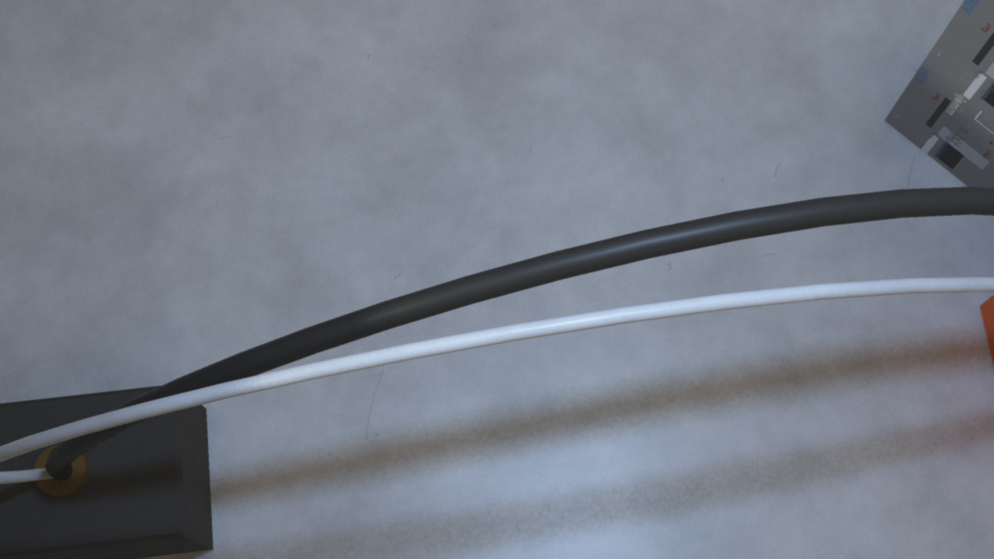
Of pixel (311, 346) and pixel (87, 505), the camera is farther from pixel (87, 505).
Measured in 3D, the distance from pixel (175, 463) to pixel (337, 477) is 9.1 centimetres.
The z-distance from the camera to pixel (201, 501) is 63.4 centimetres.
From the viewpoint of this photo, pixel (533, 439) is 66.5 centimetres away.
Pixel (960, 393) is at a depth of 67.0 centimetres.
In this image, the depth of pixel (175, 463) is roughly 60.0 centimetres.
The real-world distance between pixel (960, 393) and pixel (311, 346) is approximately 37.4 centimetres.
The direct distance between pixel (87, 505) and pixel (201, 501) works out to 5.8 centimetres.
